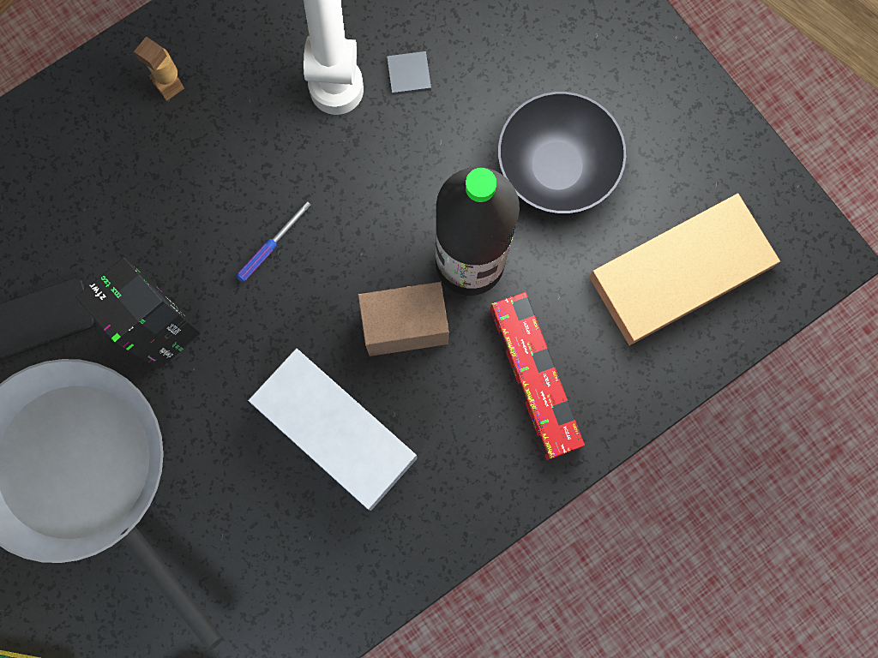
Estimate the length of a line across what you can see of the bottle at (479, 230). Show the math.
True size ≈ 8.4 cm
Edges: (435, 229), (513, 232)
Apparent size = sqrt((513 - 435)^2 + (232 - 229)^2) = 78 px
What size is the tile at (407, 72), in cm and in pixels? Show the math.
True size ≈ 5.0 cm
Edges: (389, 75), (427, 70)
Apparent size = sqrt((427 - 389)^2 + (75 - 70)^2) = 38 px
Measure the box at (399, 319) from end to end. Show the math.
True size ≈ 9.8 cm
Edges: (363, 325), (445, 312)
Apparent size = sqrt((445 - 363)^2 + (325 - 312)^2) = 83 px
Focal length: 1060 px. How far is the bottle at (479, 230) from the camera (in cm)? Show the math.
Distance = focal length * true size / apparent size = 1060 * 8.4 / 78 = 114.2 cm
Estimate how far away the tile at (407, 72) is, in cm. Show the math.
Distance = focal length * true size / apparent size = 1060 * 5.0 / 38 = 139.5 cm
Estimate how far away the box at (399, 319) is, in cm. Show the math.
Distance = focal length * true size / apparent size = 1060 * 9.8 / 83 = 125.2 cm
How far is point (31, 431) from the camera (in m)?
1.293
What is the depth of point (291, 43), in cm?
139.6
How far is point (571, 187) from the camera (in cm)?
135.6
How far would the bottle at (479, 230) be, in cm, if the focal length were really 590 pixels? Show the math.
Distance = focal length * true size / apparent size = 590 * 8.4 / 78 = 63.5 cm
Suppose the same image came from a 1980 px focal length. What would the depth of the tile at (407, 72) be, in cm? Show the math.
Distance = focal length * true size / apparent size = 1980 * 5.0 / 38 = 260.5 cm
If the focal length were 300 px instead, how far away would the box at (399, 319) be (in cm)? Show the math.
Distance = focal length * true size / apparent size = 300 * 9.8 / 83 = 35.4 cm
